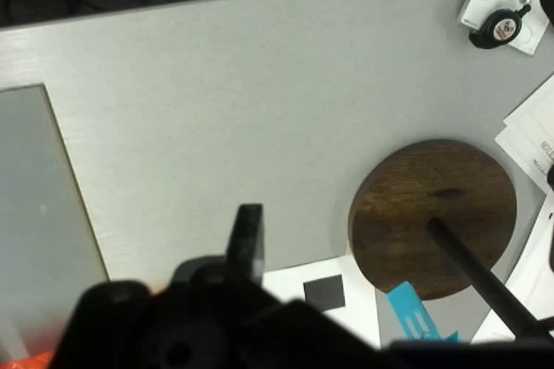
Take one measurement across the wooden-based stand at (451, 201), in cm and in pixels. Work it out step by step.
Physical span ≈ 16.7 cm
Opposite edges: (363, 274), (499, 162)
Span in the image = sqrt((499 - 363)^2 + (274 - 162)^2) = 176 px
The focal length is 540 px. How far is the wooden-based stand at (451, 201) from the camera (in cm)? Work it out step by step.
Depth = focal length * physical span / span in the image = 540 * 16.7 / 176 = 51.2 cm
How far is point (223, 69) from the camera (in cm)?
44.3
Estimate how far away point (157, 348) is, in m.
0.11
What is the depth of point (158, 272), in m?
0.50
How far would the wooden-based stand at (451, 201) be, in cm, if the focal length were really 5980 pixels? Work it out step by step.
Depth = focal length * physical span / span in the image = 5980 * 16.7 / 176 = 567.4 cm
